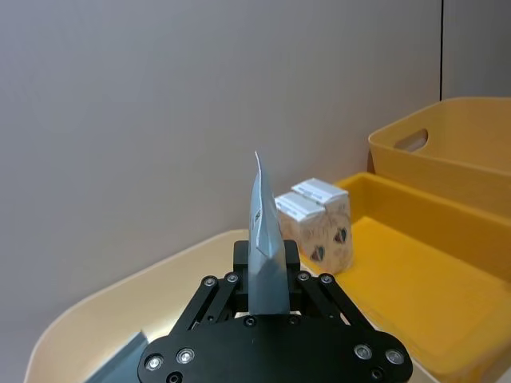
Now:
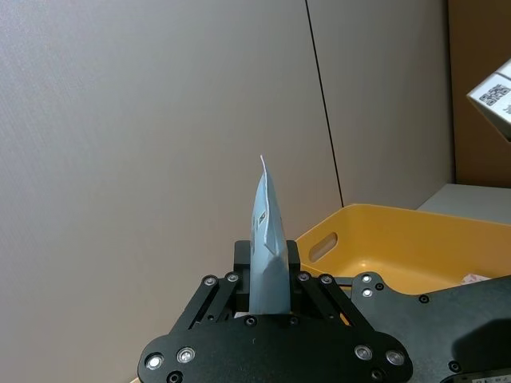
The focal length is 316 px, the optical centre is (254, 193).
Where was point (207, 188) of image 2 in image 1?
[289, 43]
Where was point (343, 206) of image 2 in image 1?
[441, 98]
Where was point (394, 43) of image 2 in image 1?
out of view
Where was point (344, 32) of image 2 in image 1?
out of view
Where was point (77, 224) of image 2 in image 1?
[147, 60]
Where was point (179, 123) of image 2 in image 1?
out of view
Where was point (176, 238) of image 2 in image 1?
[251, 99]
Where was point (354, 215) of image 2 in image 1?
[453, 111]
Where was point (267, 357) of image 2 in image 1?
on the gripper
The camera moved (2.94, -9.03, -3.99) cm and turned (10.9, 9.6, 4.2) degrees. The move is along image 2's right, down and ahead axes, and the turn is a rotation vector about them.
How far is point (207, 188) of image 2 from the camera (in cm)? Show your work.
Same point in image 1: (289, 43)
Lens distortion: small
Without the rotation = (289, 43) rotated by (-10.9, -9.6, -4.2) degrees = (227, 111)
Disparity in y = 111 - 188 = -77 px
Pixels from centre = 111 - 193 = -82 px
Depth = (focal length * move down - pixels from centre * move ahead) / disparity = (316 * (-9.03) - (-82) * (-3.99)) / (-77) = (-2853.48 - 327.18) / (-77) = -3180.66 / (-77) = 41.3 cm
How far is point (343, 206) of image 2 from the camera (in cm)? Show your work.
Same point in image 1: (441, 98)
Lens distortion: small
Without the rotation = (441, 98) rotated by (-10.9, -9.6, -4.2) degrees = (365, 155)
Disparity in y = 155 - 206 = -51 px
Pixels from centre = 155 - 193 = -38 px
Depth = (focal length * move down - pixels from centre * move ahead) / disparity = (316 * (-9.03) - (-38) * (-3.99)) / (-51) = (-2853.48 - 151.62) / (-51) = -3005.1 / (-51) = 58.9 cm
